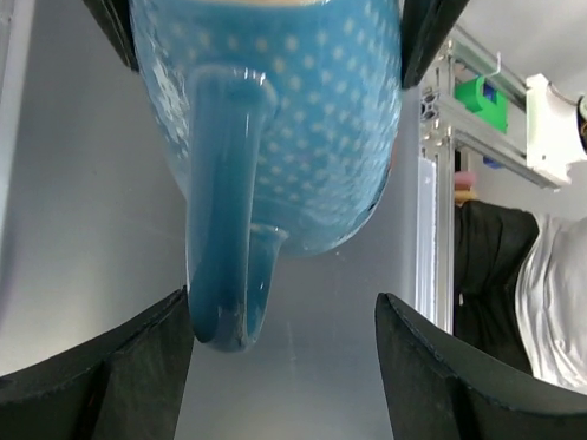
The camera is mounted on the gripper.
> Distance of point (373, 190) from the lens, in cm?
around 14.7 centimeters
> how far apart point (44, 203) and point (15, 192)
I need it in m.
around 0.016 meters
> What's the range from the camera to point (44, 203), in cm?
around 28.1 centimeters
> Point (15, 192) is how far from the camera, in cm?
around 27.2 centimeters
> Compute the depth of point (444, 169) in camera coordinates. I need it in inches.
around 23.5 inches
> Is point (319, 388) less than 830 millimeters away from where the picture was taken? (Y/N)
Y
